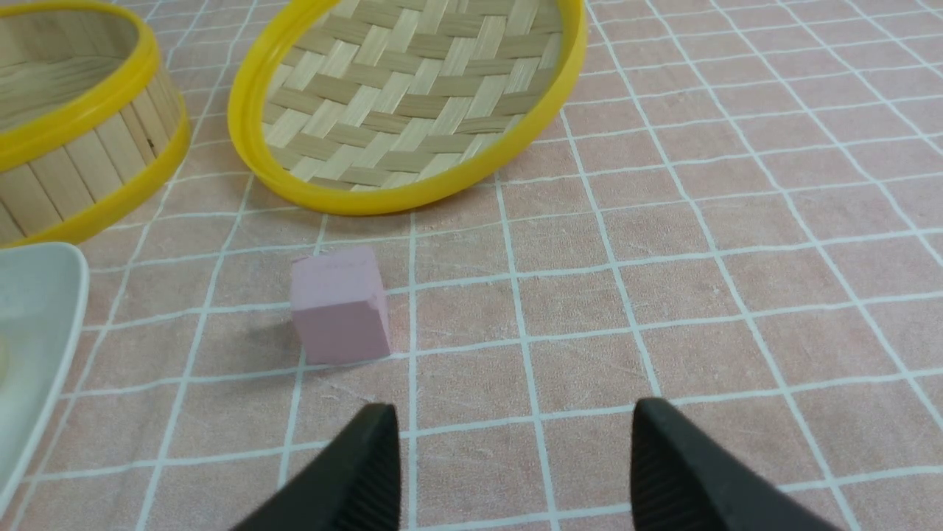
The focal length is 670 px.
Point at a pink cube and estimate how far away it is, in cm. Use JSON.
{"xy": [339, 304], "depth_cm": 26.7}
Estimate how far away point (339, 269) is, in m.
0.283
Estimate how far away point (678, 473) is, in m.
0.092
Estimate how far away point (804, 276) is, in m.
0.306
